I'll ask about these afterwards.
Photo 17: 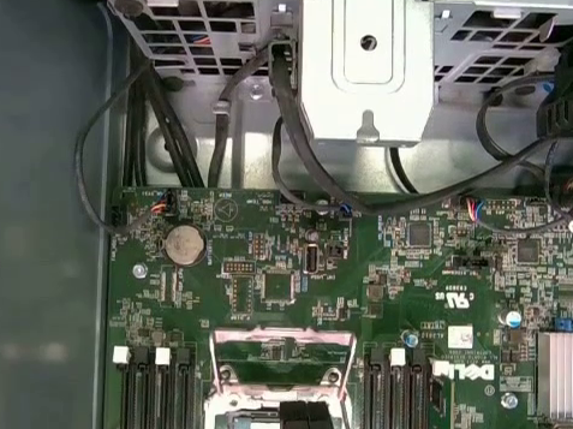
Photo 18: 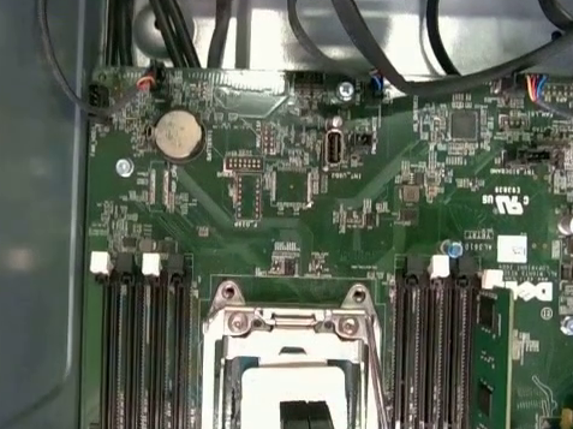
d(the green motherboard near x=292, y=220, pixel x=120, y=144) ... 81 mm.
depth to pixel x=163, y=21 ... 217 mm.
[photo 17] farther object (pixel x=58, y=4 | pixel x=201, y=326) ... Pixel x=201, y=326.
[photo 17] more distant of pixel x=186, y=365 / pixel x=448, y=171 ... Pixel x=448, y=171.
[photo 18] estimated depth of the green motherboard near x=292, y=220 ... 205 mm.
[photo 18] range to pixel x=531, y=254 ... 207 mm.
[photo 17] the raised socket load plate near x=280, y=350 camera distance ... 246 mm.
